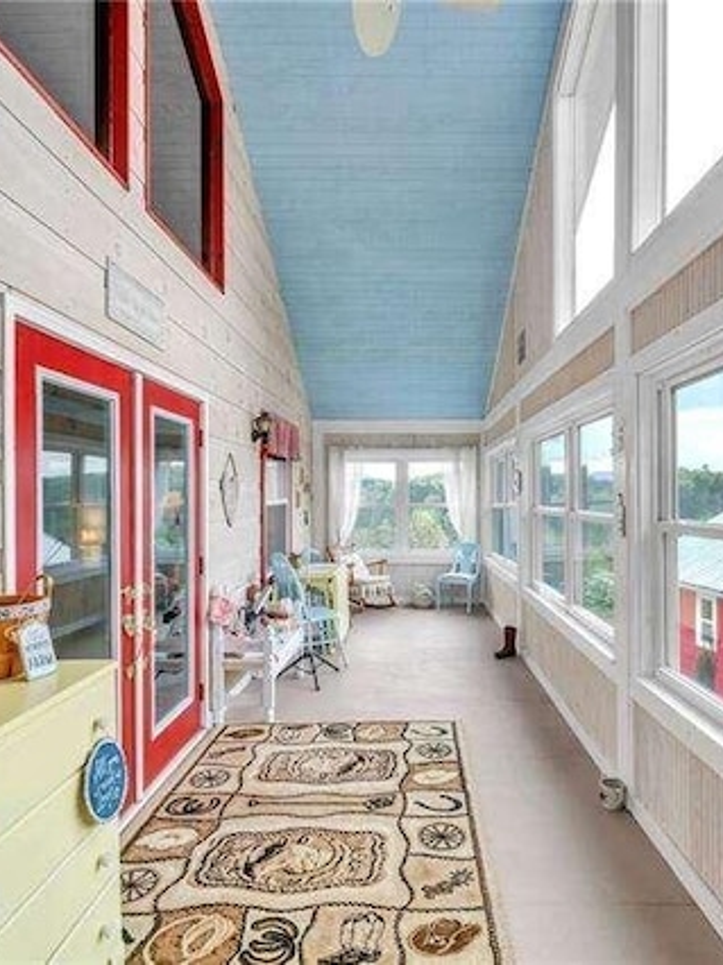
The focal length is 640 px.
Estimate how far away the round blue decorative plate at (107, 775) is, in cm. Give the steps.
Edges: (104, 737), (104, 823)
Actual size ≈ 20.3 cm
Size in pixels = 823 - 737 = 86 px
Depth = focal length · actual size / size in pixels = 640 · 20.3 / 86 = 151.1 cm
